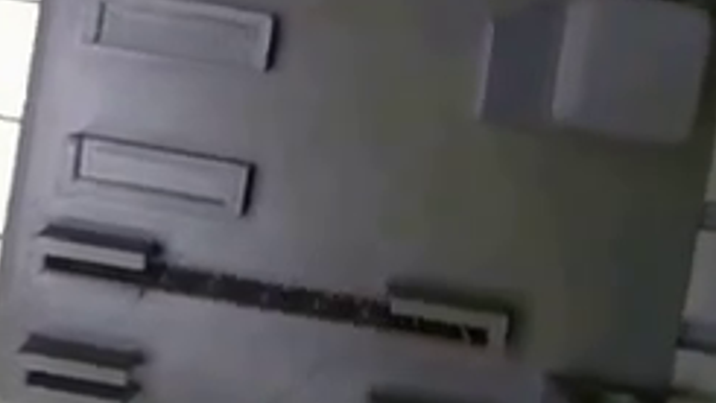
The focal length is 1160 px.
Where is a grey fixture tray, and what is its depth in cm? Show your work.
Position in the image: (369, 121)
Opposite edges: (32, 84), (704, 193)
Span in pixels = √((704 - 32)² + (193 - 84)²) = 681 px
Actual span ≈ 21.6 cm
Depth = focal length × actual span / span in pixels = 1160 × 21.6 / 681 = 36.8 cm
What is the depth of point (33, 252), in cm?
35.0
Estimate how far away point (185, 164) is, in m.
0.36
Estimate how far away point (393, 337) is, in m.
0.37
